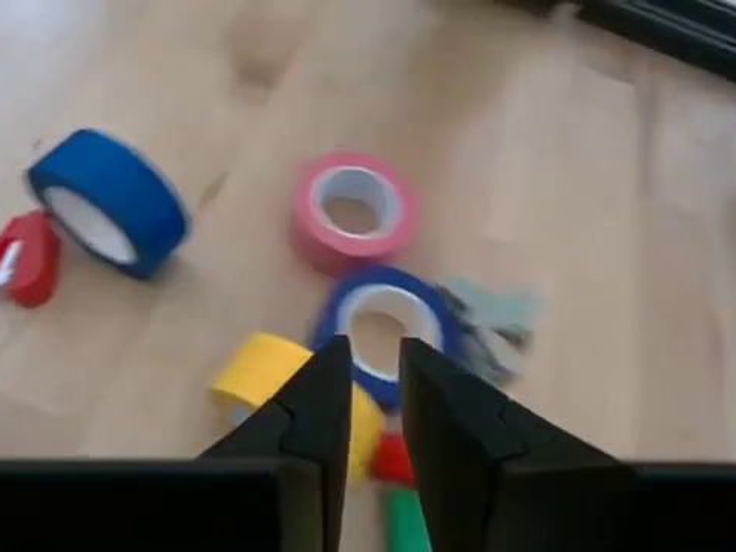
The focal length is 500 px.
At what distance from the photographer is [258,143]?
10.63 inches

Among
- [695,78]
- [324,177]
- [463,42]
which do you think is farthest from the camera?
[695,78]

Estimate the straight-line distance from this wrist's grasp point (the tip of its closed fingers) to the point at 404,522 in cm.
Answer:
10.8

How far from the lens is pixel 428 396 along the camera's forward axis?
0.08 meters

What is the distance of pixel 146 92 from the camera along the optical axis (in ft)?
0.87

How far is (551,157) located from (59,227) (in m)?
0.28

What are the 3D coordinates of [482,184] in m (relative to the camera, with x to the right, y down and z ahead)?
(0.067, -0.054, 0.300)

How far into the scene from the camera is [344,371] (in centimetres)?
8.5

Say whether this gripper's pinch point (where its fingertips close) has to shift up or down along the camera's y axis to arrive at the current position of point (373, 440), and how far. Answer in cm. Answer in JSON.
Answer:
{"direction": "down", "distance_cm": 3.9}

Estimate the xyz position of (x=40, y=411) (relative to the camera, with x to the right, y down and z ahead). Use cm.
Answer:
(-12.7, 5.3, 18.3)

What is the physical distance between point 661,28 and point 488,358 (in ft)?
1.11

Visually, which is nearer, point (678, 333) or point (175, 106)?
point (175, 106)

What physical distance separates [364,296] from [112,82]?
7.35 inches

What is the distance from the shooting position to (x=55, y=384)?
0.19 meters

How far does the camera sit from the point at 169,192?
7.23 inches

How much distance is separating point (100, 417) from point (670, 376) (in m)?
0.28

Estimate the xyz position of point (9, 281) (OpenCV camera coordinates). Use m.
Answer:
(-0.143, 0.002, 0.187)

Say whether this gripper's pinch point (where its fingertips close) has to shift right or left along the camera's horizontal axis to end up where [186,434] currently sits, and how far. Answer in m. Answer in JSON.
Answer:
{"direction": "left", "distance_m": 0.075}

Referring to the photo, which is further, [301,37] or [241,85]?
[301,37]

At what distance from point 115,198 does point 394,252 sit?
0.402 ft

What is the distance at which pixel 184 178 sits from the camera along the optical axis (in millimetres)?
247

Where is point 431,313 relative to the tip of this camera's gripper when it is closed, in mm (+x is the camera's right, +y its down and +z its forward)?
(25, -2, 112)

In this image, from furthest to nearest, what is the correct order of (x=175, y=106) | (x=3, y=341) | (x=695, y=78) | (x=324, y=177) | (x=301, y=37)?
(x=695, y=78) → (x=301, y=37) → (x=175, y=106) → (x=324, y=177) → (x=3, y=341)

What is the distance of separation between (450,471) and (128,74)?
0.28 m

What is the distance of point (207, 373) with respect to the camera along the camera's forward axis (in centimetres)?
20.7

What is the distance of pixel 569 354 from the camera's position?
26.1cm

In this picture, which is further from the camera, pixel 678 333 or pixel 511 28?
pixel 511 28
